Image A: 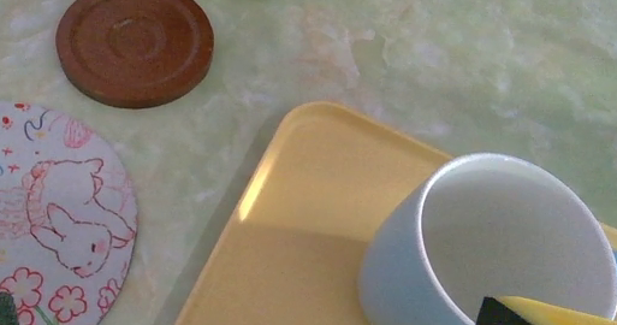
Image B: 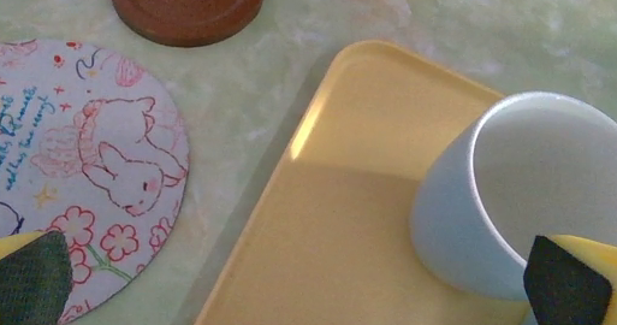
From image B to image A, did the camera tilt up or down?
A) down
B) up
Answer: B
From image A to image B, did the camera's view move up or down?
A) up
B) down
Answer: B
